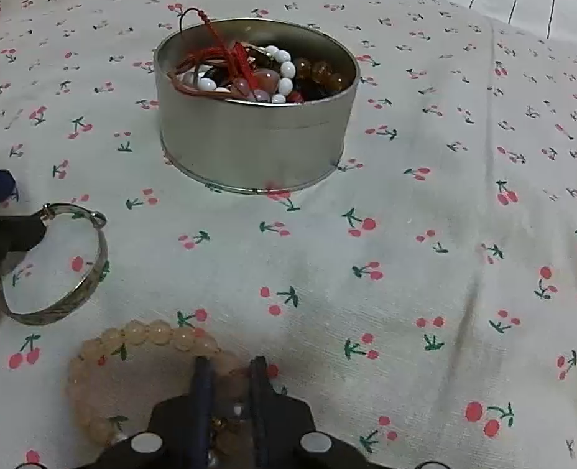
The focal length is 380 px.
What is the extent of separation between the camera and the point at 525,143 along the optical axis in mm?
199

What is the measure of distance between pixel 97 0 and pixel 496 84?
36.6 centimetres

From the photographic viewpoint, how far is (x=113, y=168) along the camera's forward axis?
16.7 cm

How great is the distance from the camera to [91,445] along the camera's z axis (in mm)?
98

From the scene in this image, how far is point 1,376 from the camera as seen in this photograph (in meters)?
0.106

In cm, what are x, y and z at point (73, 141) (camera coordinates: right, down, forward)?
(-11.3, -5.3, 17.8)

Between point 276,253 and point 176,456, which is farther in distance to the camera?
point 276,253

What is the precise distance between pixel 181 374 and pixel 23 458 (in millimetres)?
66

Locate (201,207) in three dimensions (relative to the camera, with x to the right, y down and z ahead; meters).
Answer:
(-0.036, -0.012, 0.157)

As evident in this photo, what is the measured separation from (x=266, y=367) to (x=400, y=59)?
0.802ft

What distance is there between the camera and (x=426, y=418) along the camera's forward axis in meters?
0.103

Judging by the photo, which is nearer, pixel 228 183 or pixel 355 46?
pixel 228 183

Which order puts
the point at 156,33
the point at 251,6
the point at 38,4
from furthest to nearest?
1. the point at 38,4
2. the point at 251,6
3. the point at 156,33

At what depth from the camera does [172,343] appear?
4.70 inches

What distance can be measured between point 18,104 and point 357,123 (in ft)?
0.732

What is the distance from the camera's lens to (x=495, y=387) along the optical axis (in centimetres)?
10.2

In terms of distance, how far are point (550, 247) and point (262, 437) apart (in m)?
0.152

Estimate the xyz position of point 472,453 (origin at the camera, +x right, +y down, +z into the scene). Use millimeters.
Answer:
(59, 63, 92)

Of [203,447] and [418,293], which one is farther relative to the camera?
[418,293]

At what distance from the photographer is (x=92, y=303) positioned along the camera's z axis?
4.94 inches

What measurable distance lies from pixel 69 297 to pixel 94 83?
0.158m

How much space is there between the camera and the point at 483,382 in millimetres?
104

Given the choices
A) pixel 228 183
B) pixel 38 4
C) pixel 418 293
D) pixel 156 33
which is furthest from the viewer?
pixel 38 4
